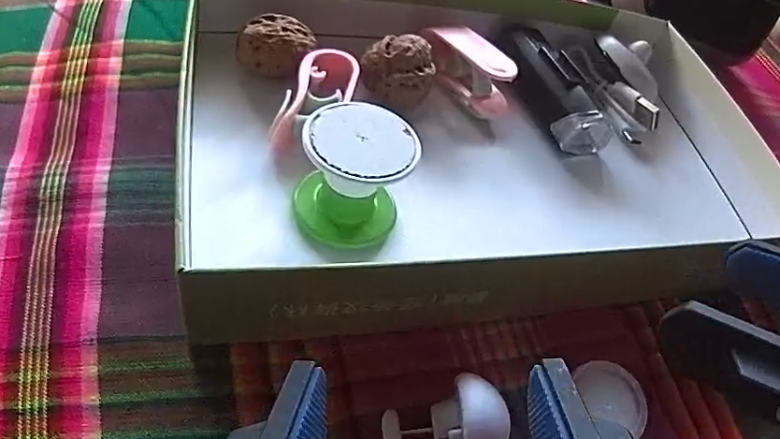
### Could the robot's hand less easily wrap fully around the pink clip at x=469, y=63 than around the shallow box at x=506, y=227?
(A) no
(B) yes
(A) no

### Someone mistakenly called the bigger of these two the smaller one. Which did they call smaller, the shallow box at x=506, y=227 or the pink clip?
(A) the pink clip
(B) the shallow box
(B) the shallow box

